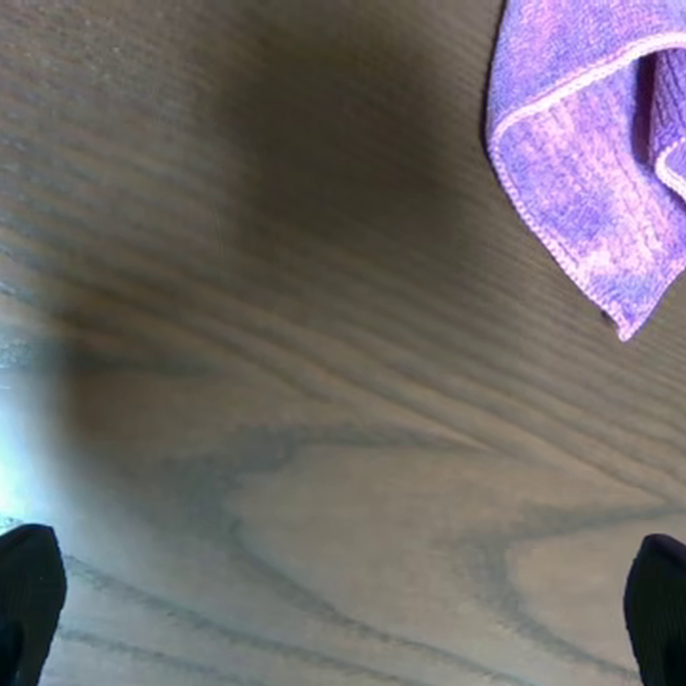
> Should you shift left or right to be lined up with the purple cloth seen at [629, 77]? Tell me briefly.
I'd say right.
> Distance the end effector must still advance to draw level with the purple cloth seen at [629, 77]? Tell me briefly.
18.3 cm forward.
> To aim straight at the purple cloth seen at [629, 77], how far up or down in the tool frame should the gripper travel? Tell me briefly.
About 6.0 cm up.
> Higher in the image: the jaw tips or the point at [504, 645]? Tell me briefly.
The jaw tips are higher in the image.
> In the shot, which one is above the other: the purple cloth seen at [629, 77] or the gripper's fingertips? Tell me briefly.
In the shot, the purple cloth seen at [629, 77] is above the gripper's fingertips.
